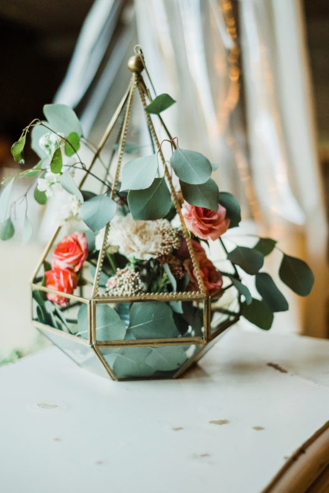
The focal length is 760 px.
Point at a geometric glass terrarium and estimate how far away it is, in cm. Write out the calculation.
Location: (135, 273)
Endpoints: (133, 377), (140, 54)
Size in the image = sqrt((140 - 133)^2 + (377 - 54)^2) = 323 px
Real size: about 24.8 cm
Distance = focal length * real size / size in the image = 760 * 24.8 / 323 = 58.4 cm
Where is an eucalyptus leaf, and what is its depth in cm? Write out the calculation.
Location: (152, 321)
Endpoints: (130, 315), (176, 327)
Size in the image = sqrt((176 - 130)^2 + (327 - 315)^2) = 48 px
Real size: about 3.5 cm
Distance = focal length * real size / size in the image = 760 * 3.5 / 48 = 55.4 cm
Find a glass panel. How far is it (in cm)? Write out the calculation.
Location: (149, 320)
Endpoints: (96, 321), (203, 317)
Size in the image = sqrt((203 - 96)^2 + (321 - 317)^2) = 107 px
Real size: about 7.9 cm
Distance = focal length * real size / size in the image = 760 * 7.9 / 107 = 56.1 cm
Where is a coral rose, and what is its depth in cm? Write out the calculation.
Location: (204, 272)
Endpoints: (192, 240), (214, 293)
Size in the image = sqrt((214 - 192)^2 + (293 - 240)^2) = 57 px
Real size: about 4.5 cm
Distance = focal length * real size / size in the image = 760 * 4.5 / 57 = 60.0 cm
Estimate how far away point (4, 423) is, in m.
0.521
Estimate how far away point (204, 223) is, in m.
0.562
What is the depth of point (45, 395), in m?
0.568
